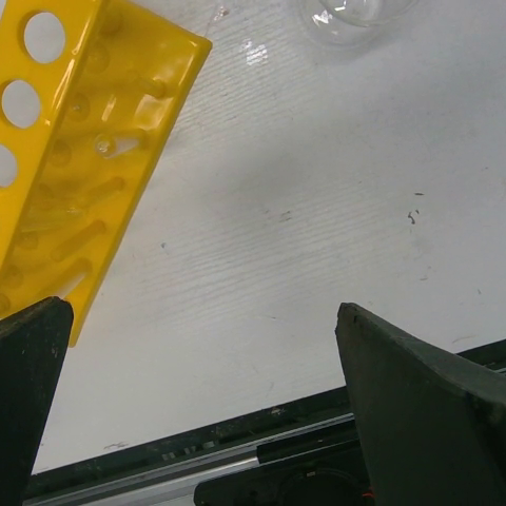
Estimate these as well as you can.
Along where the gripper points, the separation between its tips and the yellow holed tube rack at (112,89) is 17.5 centimeters.
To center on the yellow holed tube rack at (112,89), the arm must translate left.
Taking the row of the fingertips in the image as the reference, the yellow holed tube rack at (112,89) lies above it.
